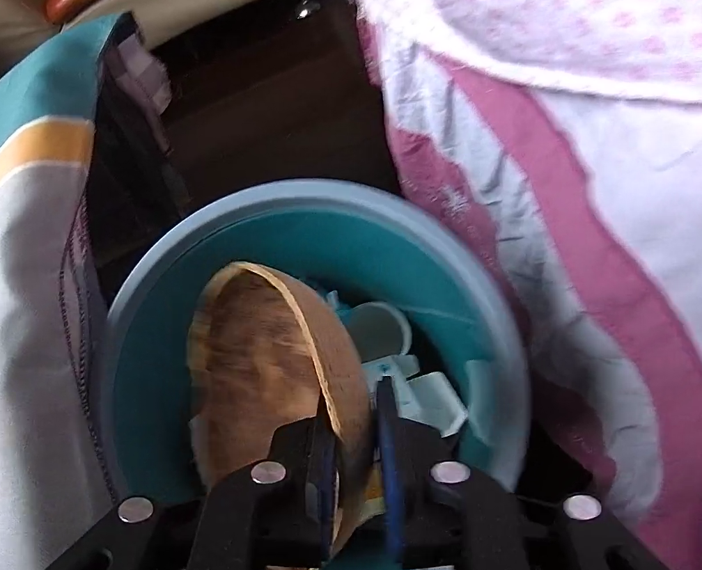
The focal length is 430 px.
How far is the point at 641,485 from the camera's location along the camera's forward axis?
182 mm

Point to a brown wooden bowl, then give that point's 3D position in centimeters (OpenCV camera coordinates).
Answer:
(258, 363), at (-3.5, 3.0, 15.7)

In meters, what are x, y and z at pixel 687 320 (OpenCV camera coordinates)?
(0.130, 0.014, 0.128)

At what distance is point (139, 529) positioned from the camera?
59 mm

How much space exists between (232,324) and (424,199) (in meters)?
0.367

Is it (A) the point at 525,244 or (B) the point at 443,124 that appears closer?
(A) the point at 525,244

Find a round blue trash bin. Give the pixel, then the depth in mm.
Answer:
(131,322), 230 mm

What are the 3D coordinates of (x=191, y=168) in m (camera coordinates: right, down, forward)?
(-0.364, -0.267, 0.908)

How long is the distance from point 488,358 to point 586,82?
129 millimetres

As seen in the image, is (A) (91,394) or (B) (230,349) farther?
(A) (91,394)

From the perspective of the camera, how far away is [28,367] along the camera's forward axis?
0.570 feet

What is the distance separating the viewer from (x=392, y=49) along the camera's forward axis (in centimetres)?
33.3

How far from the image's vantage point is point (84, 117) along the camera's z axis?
272mm

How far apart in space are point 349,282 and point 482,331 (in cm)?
13.6

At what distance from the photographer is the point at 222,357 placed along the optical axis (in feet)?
0.501

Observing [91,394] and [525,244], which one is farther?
[525,244]

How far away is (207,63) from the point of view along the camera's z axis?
40.03 inches

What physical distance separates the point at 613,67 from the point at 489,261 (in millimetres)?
261

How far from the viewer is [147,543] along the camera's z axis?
2.22 inches
